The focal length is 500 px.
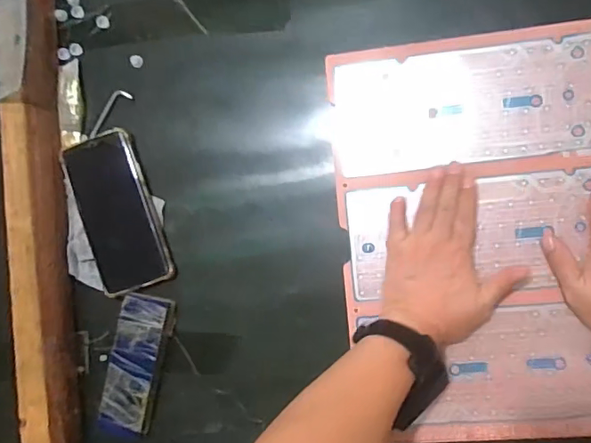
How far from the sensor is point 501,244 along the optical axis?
44.5 cm

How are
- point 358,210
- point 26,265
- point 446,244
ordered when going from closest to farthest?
point 446,244
point 358,210
point 26,265

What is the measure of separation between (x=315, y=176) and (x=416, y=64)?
14.5 cm

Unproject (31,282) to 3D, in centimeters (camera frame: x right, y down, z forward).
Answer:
(-25.4, 6.1, 53.2)

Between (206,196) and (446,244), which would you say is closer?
(446,244)

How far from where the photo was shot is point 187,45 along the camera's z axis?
538 millimetres

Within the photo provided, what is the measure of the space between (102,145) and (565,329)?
48.8 centimetres

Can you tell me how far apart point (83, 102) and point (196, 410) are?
0.34 m

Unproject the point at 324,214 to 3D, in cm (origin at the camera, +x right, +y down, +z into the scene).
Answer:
(3.0, -0.6, 48.9)

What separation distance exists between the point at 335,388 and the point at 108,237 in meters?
0.30

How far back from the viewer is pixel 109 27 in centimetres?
56.1

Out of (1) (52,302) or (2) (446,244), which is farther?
(1) (52,302)

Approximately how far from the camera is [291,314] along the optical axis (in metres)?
0.49

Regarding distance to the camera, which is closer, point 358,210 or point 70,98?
point 358,210

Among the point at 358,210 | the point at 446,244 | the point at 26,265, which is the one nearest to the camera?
the point at 446,244

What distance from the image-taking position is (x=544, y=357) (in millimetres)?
434

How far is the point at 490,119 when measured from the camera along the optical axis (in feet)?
1.47

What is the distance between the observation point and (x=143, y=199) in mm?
534

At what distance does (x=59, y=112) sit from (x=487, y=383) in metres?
0.51

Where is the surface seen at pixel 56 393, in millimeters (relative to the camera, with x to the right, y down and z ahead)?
(-236, 174, 538)

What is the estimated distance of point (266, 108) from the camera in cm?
51.9

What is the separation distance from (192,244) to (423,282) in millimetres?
239

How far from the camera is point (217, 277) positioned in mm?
518
